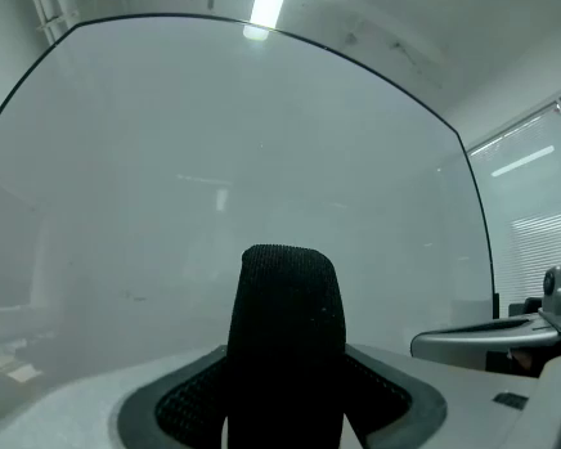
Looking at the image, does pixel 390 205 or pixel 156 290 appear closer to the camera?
pixel 156 290

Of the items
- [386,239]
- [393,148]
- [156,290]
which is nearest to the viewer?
[156,290]

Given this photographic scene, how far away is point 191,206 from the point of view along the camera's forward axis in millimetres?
185

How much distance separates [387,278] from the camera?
0.764 feet

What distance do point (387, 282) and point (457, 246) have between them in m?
0.247

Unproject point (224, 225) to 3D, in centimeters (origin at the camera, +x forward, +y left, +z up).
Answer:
(18.9, 5.5, -0.1)

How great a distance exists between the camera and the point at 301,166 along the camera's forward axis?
241 mm

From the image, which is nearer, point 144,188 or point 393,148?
point 144,188

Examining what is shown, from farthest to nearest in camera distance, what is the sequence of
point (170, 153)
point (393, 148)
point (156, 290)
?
point (393, 148) > point (170, 153) > point (156, 290)

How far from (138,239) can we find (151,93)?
20.0 cm

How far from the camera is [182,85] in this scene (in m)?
0.227

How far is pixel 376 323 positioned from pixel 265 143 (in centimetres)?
26.4

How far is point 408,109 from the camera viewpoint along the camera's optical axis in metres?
0.416

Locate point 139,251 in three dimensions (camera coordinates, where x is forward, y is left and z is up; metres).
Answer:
(0.157, 0.131, -0.022)

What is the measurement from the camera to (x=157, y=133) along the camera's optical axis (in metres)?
0.198

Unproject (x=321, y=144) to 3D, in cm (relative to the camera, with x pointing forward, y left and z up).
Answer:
(26.4, -5.6, 11.3)

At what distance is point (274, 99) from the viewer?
0.266 meters

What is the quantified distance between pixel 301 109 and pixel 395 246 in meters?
0.243

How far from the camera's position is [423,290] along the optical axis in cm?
25.2

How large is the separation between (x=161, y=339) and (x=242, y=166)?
0.193 meters

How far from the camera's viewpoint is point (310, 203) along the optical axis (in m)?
0.228

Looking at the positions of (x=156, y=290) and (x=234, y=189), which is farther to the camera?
(x=234, y=189)

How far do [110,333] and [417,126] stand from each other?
659mm
